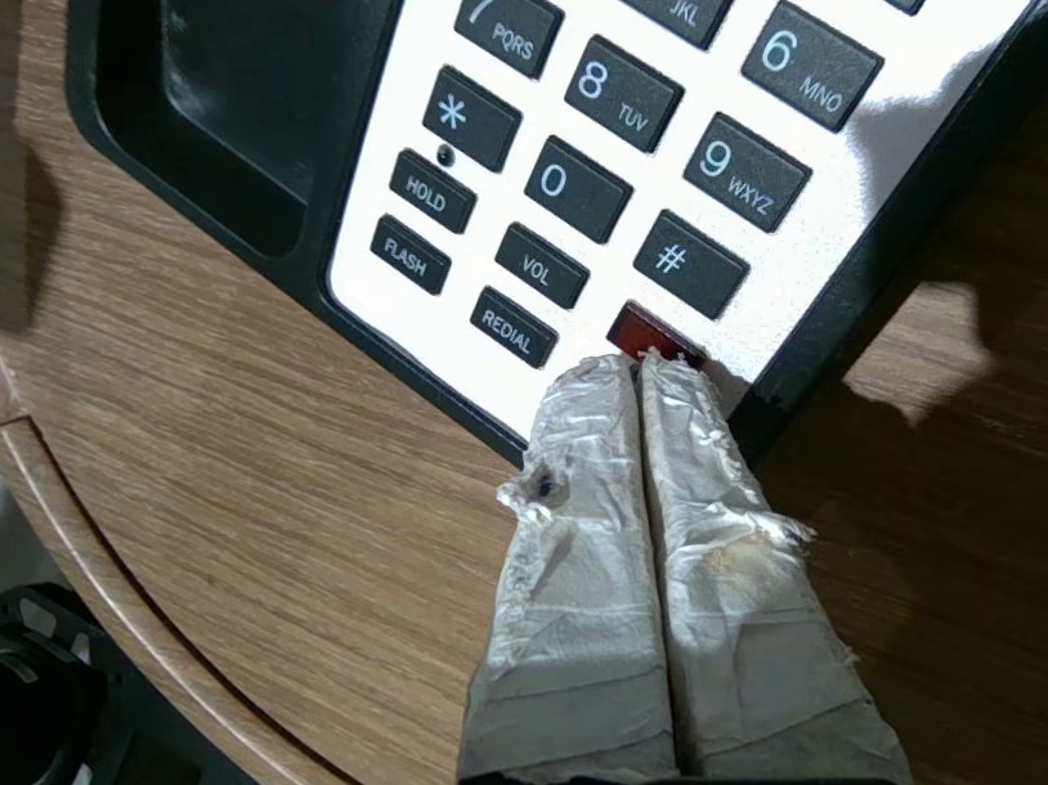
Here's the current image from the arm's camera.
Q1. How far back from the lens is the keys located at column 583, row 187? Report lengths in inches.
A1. Around 4.5 in.

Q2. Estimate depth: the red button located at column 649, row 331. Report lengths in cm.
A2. Around 11.7 cm.

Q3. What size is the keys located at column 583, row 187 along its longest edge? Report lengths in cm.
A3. Around 1.4 cm.

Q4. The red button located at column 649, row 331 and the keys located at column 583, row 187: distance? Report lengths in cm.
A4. Around 2.2 cm.

